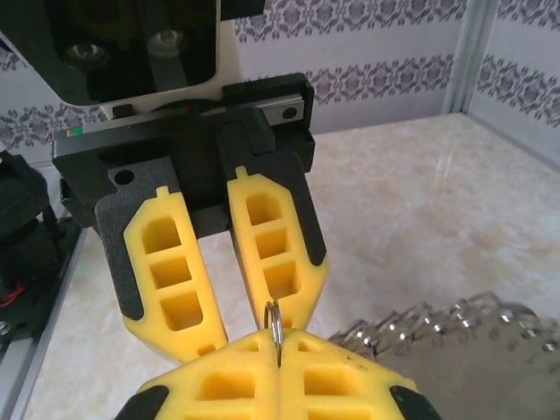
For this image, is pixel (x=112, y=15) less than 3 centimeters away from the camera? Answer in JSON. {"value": false}
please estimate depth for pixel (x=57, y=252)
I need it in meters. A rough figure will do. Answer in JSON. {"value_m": 0.44}
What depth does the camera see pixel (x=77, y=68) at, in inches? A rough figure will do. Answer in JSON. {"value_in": 3}
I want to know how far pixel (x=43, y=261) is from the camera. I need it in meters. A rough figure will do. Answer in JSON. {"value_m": 0.41}
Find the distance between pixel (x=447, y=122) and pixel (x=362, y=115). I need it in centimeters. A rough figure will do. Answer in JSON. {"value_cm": 17}
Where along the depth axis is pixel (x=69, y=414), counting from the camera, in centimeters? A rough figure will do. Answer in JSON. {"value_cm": 29}
